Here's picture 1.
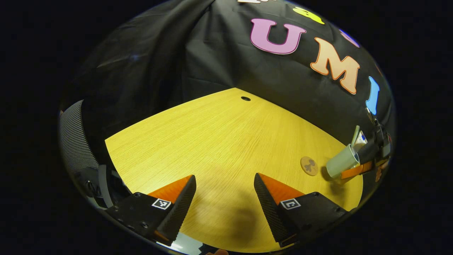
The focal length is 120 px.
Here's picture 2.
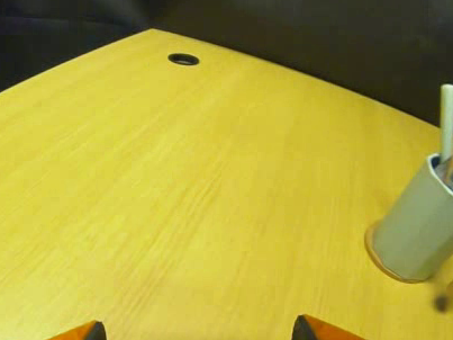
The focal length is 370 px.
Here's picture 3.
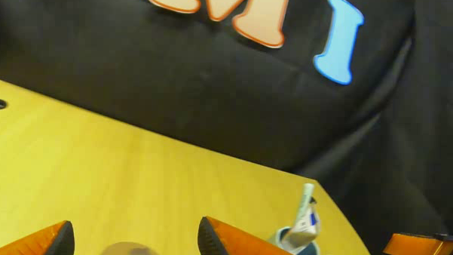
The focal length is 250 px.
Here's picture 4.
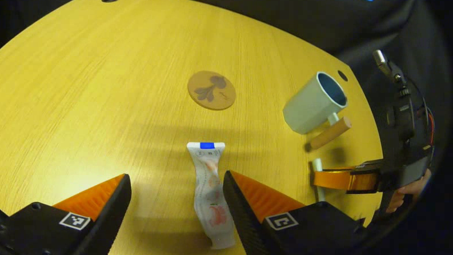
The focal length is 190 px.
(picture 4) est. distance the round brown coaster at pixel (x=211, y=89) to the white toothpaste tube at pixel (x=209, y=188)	18.1 cm
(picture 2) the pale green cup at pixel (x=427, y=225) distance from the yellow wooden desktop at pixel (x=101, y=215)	26.2 cm
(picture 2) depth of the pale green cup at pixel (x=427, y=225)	25.4 cm
